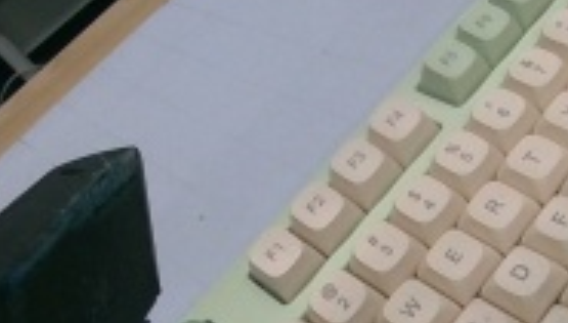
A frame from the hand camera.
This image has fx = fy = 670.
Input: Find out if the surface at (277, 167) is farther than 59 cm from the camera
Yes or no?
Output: No
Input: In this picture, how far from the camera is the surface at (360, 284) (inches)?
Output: I'd say 7 in.
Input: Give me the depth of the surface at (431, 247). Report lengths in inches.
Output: Looks like 7 in.
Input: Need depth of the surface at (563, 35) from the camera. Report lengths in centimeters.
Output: 21 cm or so.
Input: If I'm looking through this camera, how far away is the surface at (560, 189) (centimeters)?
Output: Close to 18 cm.
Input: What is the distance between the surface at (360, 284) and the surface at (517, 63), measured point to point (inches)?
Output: The distance is about 3 in.
